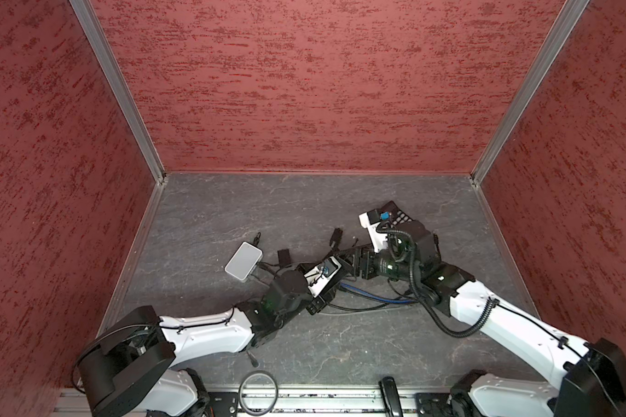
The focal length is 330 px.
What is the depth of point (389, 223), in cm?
69.5
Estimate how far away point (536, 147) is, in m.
0.98
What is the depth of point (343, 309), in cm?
91.1
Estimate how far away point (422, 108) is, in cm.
105.6
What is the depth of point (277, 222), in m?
1.10
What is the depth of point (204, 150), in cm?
119.4
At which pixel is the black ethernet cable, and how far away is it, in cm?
(263, 264), 98.0 cm
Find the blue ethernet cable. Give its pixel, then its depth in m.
(354, 289), 0.947 m
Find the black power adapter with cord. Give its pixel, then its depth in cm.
(283, 255), 100.7 cm
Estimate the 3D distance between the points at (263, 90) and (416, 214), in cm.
64.0
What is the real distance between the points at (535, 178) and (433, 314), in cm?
67.2
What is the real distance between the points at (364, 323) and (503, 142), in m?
0.78
